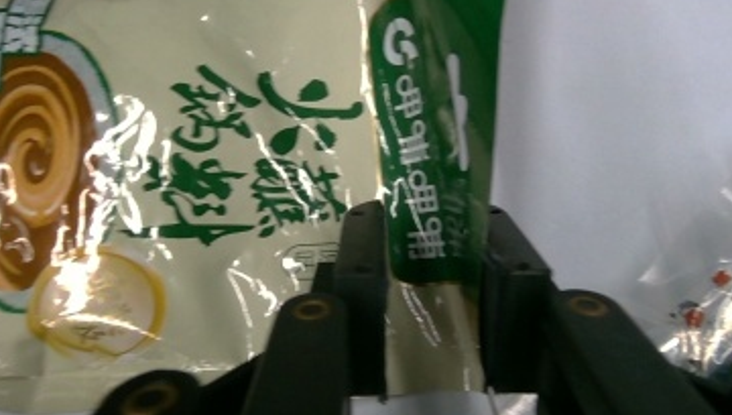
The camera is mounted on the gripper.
12 centimeters — is the surface at (x=513, y=298) closer than that to the camera? Answer: yes
20 centimeters — is the surface at (x=430, y=119) closer than that to the camera? Answer: yes
5.6 centimeters — is the surface at (x=198, y=338) closer than that to the camera? Answer: no
4 centimeters — is the surface at (x=17, y=369) closer than that to the camera? Answer: no
